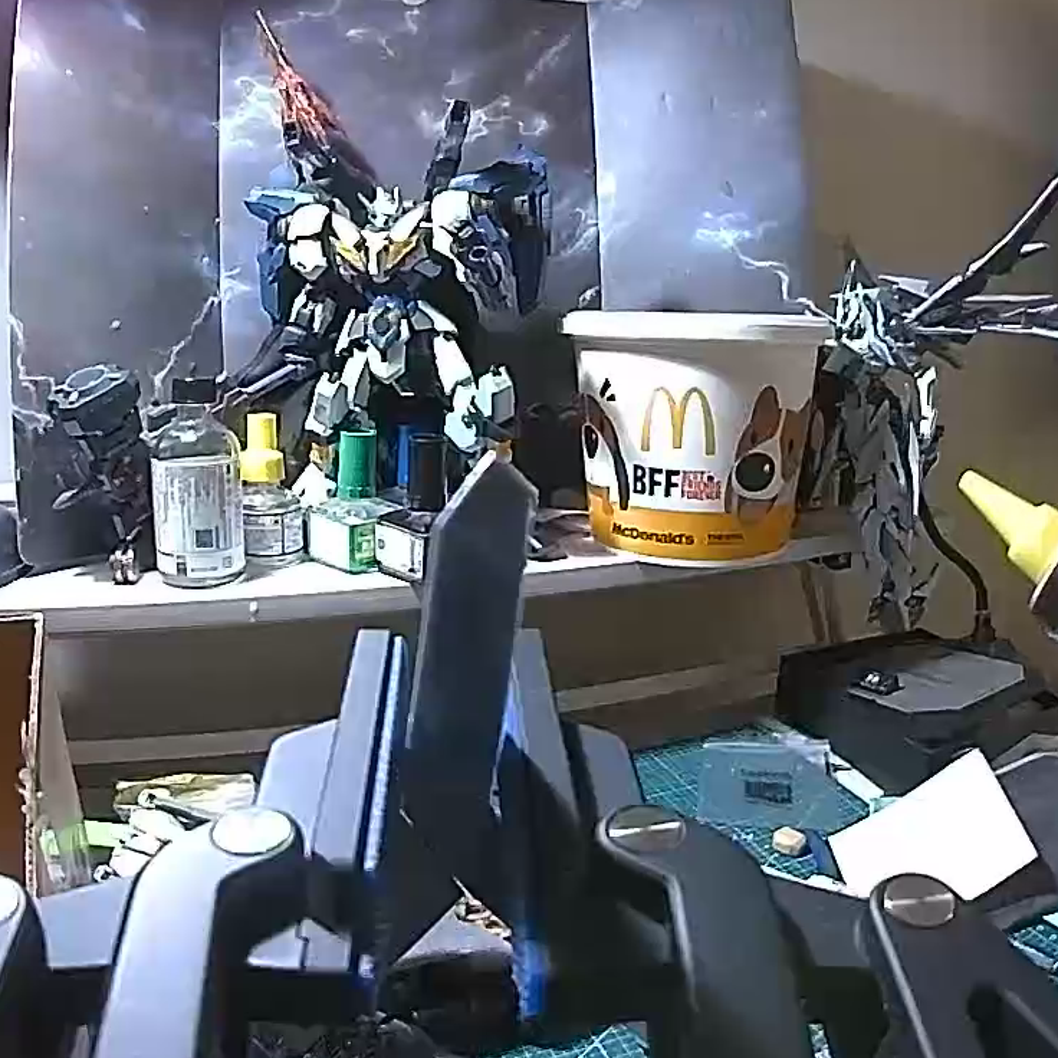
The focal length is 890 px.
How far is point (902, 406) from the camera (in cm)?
52.9
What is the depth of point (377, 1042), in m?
0.279
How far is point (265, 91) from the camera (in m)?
0.579
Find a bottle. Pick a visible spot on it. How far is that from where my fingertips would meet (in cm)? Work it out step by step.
Where the fingertips would meet: pixel (451, 667), depth ~ 13.1 cm
Bottle: pixel (196, 460), depth ~ 46.2 cm
Ahead = object depth - fingertip depth = 46.2 - 13.1 = 33.1 cm
Right of the fingertips ~ -13.7 cm
Down from the fingertips ~ -2.2 cm
Total distance = sqrt(ahead**2 + right**2 + down**2) = sqrt(33.1**2 + (-13.7)**2 + (-2.2)**2) = 35.9 cm
